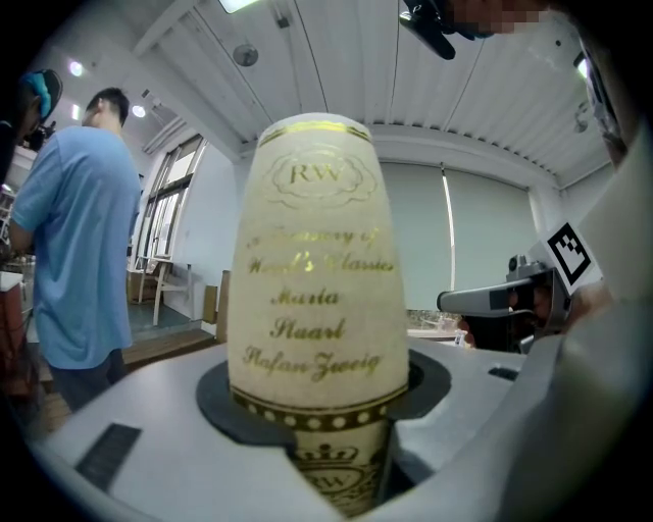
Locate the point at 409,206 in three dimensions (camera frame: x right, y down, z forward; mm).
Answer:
(1007, -643, 1671)

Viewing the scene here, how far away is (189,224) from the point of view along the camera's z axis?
2.134 meters

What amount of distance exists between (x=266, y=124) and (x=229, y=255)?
1.869 meters

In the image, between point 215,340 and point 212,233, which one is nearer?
point 215,340

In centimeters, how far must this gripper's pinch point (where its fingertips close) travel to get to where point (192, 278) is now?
279.6

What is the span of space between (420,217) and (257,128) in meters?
2.492

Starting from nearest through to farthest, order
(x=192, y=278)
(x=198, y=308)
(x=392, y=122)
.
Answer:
(x=392, y=122) < (x=198, y=308) < (x=192, y=278)

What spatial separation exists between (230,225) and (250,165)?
973mm

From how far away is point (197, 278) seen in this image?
6.322 feet

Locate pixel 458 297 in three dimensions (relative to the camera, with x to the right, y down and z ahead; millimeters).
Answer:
(137, 39, 128)

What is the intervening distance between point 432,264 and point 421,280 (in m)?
0.226

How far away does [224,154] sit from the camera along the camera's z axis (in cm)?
182.1

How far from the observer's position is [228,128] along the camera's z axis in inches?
61.65

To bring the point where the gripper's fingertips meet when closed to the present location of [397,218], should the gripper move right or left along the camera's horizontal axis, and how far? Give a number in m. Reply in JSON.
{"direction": "right", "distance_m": 0.831}

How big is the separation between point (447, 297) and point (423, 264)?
1.734m

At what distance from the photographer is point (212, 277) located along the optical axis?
186.7 centimetres

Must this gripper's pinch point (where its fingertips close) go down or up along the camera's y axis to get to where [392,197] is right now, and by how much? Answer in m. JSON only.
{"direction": "up", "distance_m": 0.817}

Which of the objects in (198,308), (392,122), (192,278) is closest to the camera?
(392,122)

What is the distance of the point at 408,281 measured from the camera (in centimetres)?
158.7

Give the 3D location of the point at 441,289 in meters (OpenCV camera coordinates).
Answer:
(1.312, 0.337, 1.500)

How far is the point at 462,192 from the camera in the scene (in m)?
1.540

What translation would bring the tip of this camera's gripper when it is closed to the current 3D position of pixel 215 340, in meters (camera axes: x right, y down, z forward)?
(-1.428, 0.987, 1.490)

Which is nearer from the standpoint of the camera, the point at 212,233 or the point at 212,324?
the point at 212,324

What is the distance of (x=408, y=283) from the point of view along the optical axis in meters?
1.584

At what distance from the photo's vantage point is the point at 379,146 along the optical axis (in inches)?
64.25

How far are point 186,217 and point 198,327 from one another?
77.22 inches

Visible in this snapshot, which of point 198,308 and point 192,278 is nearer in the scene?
point 198,308
